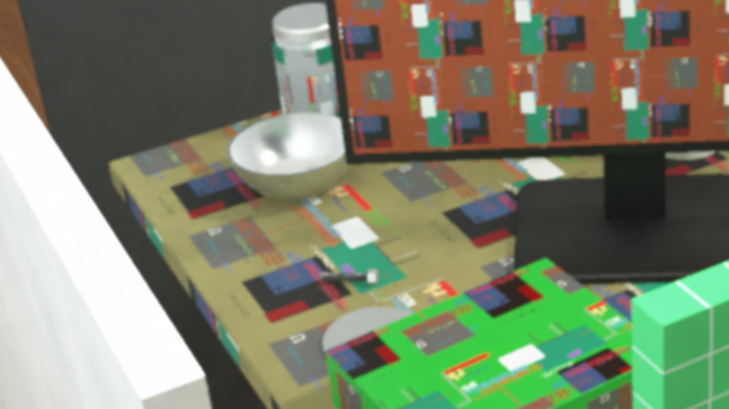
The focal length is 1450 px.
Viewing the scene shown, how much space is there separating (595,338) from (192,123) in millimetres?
881

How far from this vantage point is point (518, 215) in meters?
1.35

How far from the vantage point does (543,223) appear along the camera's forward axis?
4.360 feet

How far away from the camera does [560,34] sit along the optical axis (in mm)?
1219

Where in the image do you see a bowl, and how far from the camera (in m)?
(290,153), 1.486 m

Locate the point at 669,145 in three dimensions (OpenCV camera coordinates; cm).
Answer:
(26.9, -5.2, 126.4)

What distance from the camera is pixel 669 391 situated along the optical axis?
1.758 feet

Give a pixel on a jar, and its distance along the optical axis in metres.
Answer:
[305, 60], 1.492 metres

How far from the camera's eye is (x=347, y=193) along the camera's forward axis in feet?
4.70

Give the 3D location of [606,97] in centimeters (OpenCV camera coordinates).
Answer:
(21.0, -9.3, 124.6)

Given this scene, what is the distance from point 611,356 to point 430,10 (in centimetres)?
33.9

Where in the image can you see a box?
(488, 386)

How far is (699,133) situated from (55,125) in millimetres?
853

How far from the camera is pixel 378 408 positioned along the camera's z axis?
1.06m

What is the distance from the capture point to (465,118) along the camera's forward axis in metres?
1.27

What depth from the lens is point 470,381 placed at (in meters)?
1.07
